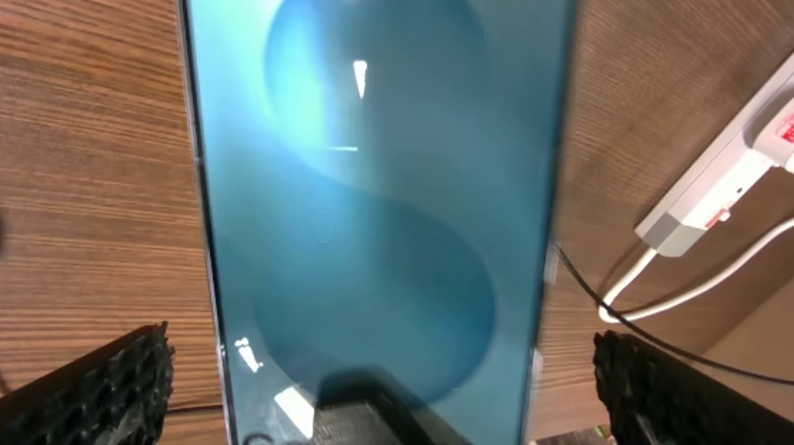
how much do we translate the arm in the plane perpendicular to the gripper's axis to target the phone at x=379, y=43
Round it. Left 0 centimetres; up 6 centimetres.
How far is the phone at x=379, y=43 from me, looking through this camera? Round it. 8 centimetres.
